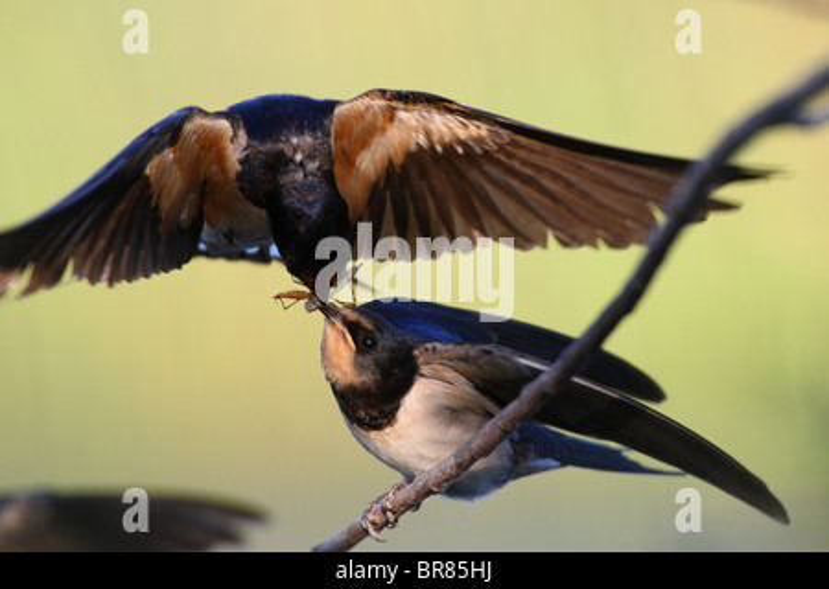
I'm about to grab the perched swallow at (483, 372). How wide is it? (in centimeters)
5.4 centimeters, roughly.

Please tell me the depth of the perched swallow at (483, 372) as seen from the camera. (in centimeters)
Estimated at 49.0 centimeters.

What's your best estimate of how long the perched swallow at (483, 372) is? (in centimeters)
That's around 14.5 centimeters.

